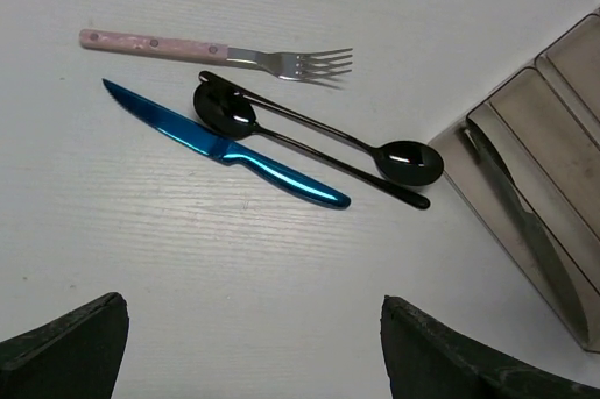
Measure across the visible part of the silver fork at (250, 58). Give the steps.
Actual size: about 21.6 cm
Endpoints: (84, 47), (349, 66)
Apparent size = sqrt((349 - 84)^2 + (66 - 47)^2) = 266 px
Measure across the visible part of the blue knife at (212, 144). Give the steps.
Actual size: about 20.2 cm
Endpoints: (112, 96), (344, 208)
Apparent size = sqrt((344 - 112)^2 + (208 - 96)^2) = 258 px
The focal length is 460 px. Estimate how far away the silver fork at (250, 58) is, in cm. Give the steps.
Depth = focal length * actual size / apparent size = 460 * 21.6 / 266 = 37.4 cm
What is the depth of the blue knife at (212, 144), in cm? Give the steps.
Depth = focal length * actual size / apparent size = 460 * 20.2 / 258 = 36.0 cm
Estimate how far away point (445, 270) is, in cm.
37.8
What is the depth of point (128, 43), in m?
0.355
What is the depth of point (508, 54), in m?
0.412
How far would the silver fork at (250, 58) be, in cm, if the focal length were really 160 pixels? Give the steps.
Depth = focal length * actual size / apparent size = 160 * 21.6 / 266 = 13.0 cm
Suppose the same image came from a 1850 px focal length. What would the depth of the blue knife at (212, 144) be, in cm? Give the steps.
Depth = focal length * actual size / apparent size = 1850 * 20.2 / 258 = 144.8 cm
